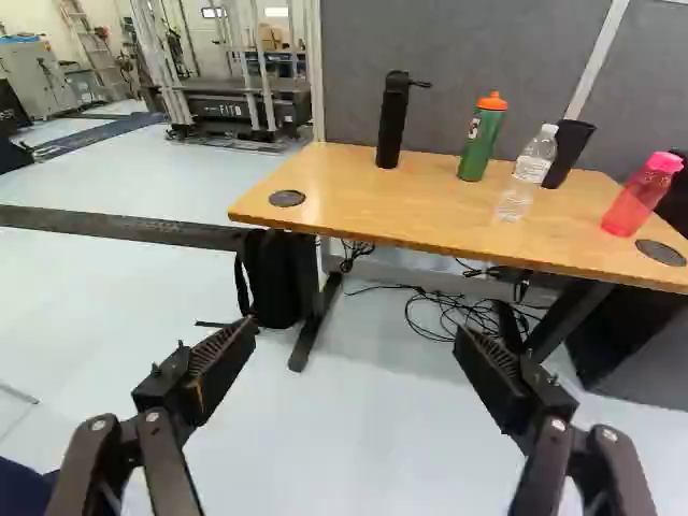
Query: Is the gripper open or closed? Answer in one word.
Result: Open
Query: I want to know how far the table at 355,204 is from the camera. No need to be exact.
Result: 69 centimeters
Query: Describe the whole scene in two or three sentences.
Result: A wood-topped table stands against a grey partition in a workshop-like room, with several bottles and a dark tumbler-like container on it. Tangled black cables and a black bag are beneath the table, on a pale floor. Two dark gripper fingers reach in from the bottom, and equipment is visible in the background on the left.
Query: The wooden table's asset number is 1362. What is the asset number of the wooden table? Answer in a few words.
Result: Asset number 1362
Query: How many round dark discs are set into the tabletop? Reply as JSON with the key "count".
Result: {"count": 2}
